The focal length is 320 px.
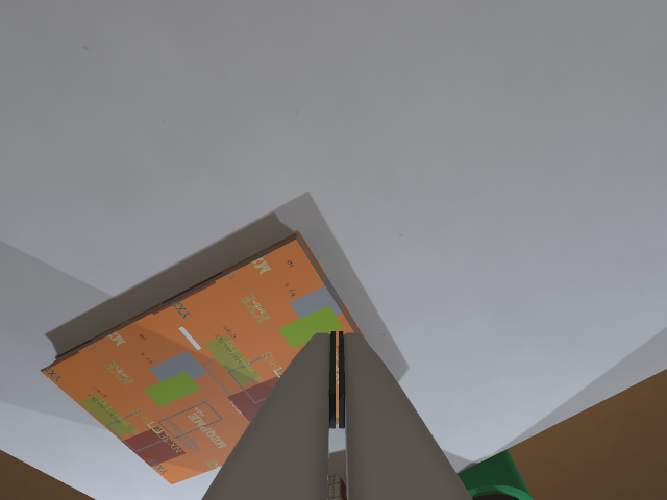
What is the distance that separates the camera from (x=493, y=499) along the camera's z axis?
0.964ft

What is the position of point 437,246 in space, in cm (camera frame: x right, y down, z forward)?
(7.2, -0.3, 22.2)

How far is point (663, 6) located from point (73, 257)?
38.8 centimetres

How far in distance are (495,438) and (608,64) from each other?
0.30 metres

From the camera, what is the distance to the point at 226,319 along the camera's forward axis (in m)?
0.23

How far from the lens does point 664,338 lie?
250mm

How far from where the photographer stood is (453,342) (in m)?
0.26

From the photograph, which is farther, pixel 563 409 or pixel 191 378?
pixel 563 409

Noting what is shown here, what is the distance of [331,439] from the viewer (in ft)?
0.99

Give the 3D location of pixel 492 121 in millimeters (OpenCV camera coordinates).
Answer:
(95, -77, 190)

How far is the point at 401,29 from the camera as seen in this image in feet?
0.57

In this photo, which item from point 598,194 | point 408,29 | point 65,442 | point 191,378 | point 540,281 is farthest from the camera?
point 65,442

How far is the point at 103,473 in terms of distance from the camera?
0.33m

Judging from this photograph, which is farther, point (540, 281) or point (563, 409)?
point (563, 409)

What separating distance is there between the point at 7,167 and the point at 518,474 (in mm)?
495

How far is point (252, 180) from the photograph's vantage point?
0.21m

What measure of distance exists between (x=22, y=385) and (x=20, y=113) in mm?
234
